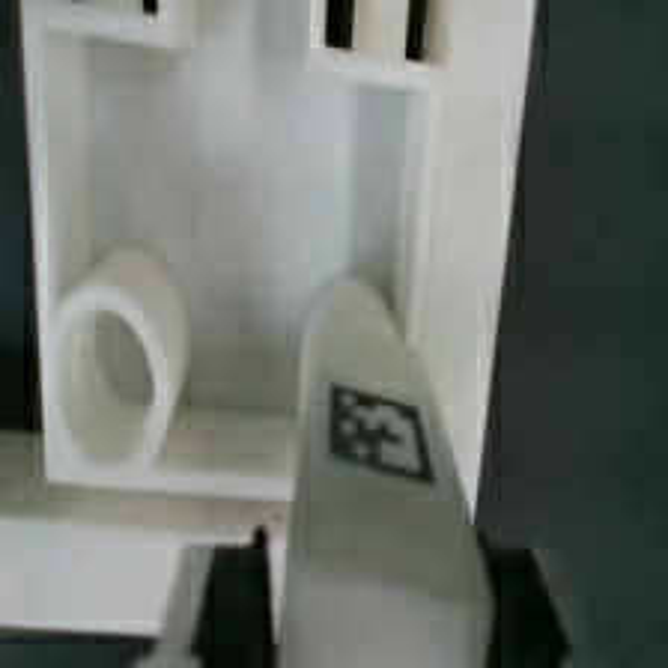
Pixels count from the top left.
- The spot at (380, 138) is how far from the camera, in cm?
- approx. 15.0 cm
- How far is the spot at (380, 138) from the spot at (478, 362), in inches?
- approx. 2.0 in
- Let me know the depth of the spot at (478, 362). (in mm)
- approx. 134 mm
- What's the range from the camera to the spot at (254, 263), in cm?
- approx. 15.4 cm
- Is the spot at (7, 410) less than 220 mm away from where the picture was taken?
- yep
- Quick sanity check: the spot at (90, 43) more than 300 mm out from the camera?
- nope
